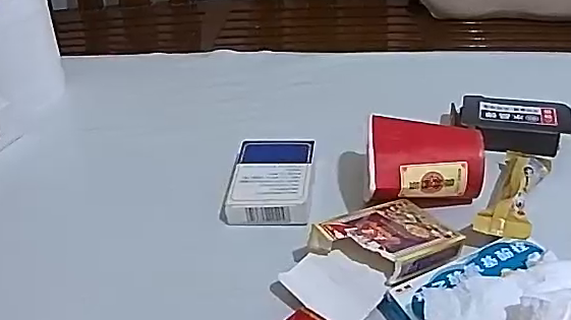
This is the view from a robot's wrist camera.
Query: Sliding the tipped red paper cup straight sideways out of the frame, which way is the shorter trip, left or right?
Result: Right
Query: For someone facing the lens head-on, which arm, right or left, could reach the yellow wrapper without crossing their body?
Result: Left
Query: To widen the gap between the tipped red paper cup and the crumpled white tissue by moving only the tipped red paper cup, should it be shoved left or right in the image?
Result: Left
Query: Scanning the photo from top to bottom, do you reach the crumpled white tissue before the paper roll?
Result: No
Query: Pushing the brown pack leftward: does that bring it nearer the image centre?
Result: Yes
